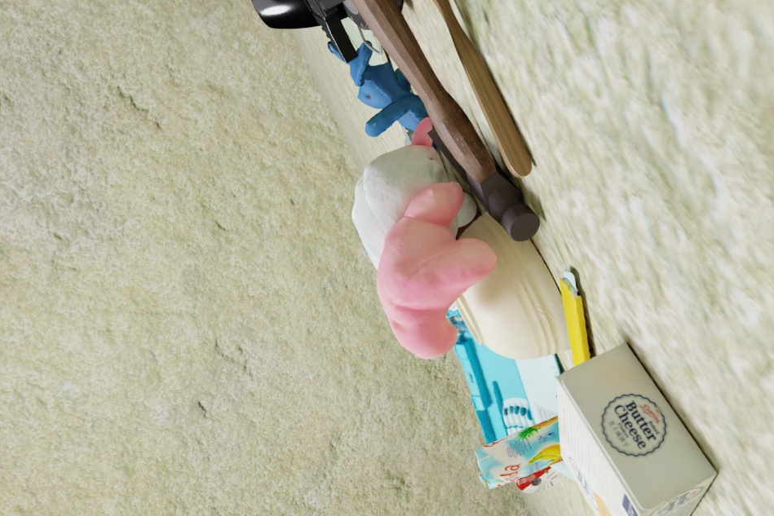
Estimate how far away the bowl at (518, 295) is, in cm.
69.3
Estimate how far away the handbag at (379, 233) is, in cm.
80.4
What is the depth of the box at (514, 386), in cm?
86.7
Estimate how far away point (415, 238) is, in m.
0.615
